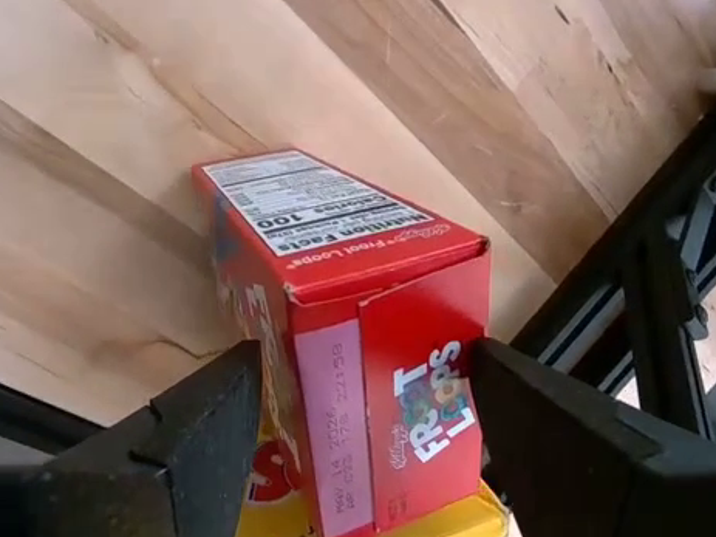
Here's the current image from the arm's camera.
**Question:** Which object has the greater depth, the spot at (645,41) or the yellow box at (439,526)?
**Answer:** The spot at (645,41)

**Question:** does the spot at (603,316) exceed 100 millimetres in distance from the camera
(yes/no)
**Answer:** Yes

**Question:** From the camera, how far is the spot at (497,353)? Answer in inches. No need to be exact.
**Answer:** 4 inches

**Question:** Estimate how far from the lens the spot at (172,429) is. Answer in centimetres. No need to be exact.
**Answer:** 6 centimetres

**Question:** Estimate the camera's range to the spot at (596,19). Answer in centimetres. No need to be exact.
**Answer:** 23 centimetres

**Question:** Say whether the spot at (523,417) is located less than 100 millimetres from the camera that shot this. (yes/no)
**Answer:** Yes

